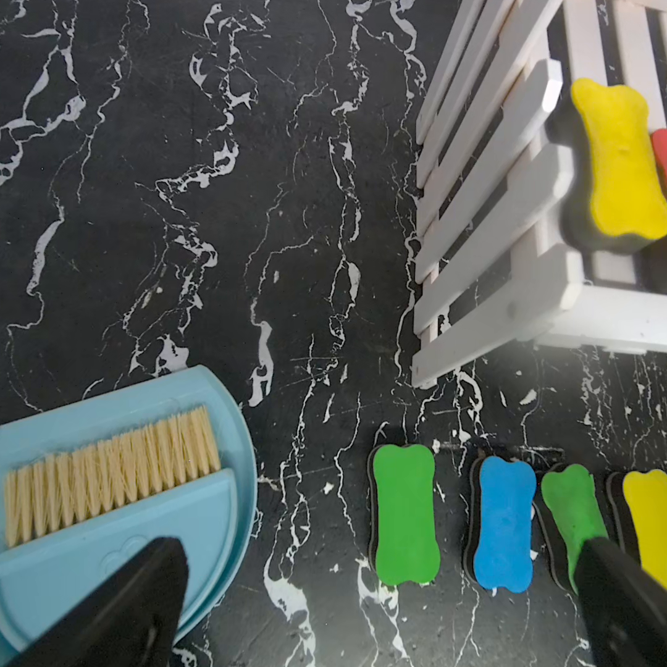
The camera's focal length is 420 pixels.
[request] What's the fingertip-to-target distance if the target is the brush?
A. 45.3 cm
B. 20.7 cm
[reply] B.
